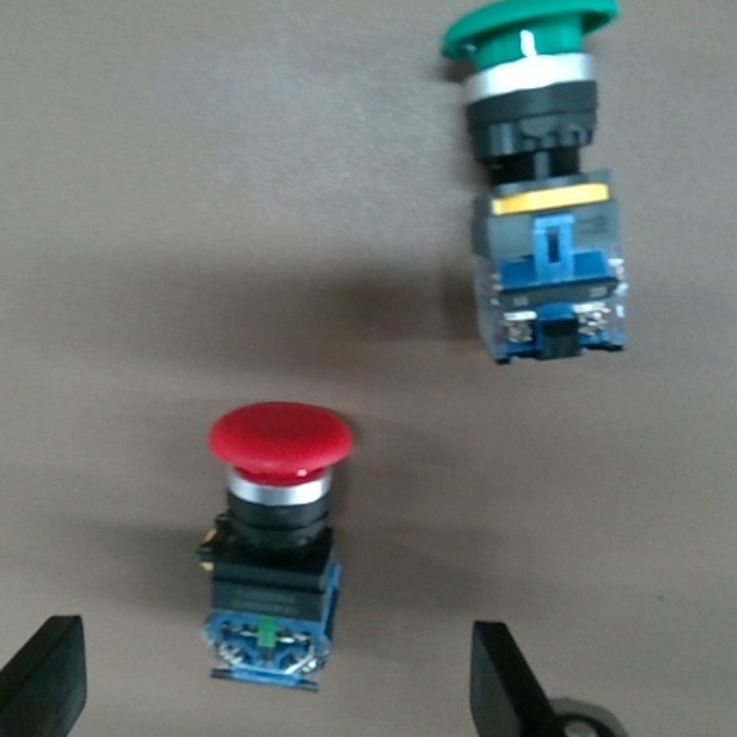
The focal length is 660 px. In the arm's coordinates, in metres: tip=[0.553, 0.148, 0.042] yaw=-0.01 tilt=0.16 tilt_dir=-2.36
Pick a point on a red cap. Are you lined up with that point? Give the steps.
Red cap: at (279, 445)
Where the gripper would land: (294, 599)
Gap right in the image ≈ -0.003 m
Gap up in the image ≈ 0.045 m
Image right, in the arm's axes = (cos(yaw), sin(yaw)) = (cos(-0.01), sin(-0.01)) = (1.000, -0.010)
Image up, in the arm's axes = (-sin(yaw), cos(yaw)) = (0.010, 1.000)
Move = gap right × image right + gap up × image up = -0.003 × (1.000, -0.010) + 0.045 × (0.010, 1.000) = (-0.003, 0.045) m
New position = tip + move = (0.553, 0.148) + (-0.003, 0.045) = (0.550, 0.193) m
Distance to move = √((-0.003)² + 0.045²) = 0.045 m
Lined up (within 0.02 m)? 0.045 ≥ 0.02, so no
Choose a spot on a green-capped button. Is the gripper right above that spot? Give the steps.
Green-capped button: at (548, 21)
Where the gripper would land: (294, 599)
Gap right in the image ≈ 0.059 m
Gap up in the image ≈ 0.142 m
Image right, in the arm's axes = (cos(yaw), sin(yaw)) = (cos(-0.01), sin(-0.01)) = (1.000, -0.010)
Image up, in the arm's axes = (-sin(yaw), cos(yaw)) = (0.010, 1.000)
Move = gap right × image right + gap up × image up = 0.059 × (1.000, -0.010) + 0.142 × (0.010, 1.000) = (0.060, 0.141) m
New position = tip + move = (0.553, 0.148) + (0.060, 0.141) = (0.613, 0.289) m
Distance to move = √(0.060² + 0.141²) = 0.153 m
Lined up (within 0.02 m)? 0.153 ≥ 0.02, so no
